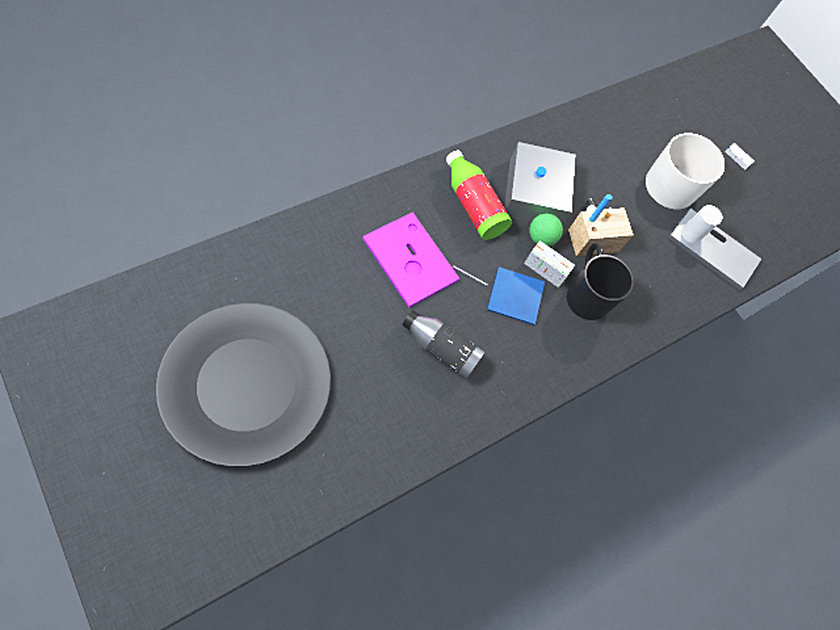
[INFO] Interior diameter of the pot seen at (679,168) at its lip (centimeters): 10.1cm
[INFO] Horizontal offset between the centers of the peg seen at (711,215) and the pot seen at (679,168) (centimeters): 11.0cm
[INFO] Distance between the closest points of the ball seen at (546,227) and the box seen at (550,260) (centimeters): 0.8cm
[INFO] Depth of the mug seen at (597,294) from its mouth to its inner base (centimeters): 8.6cm
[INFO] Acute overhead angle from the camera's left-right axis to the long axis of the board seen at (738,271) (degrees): 39°
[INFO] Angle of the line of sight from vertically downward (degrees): 24°
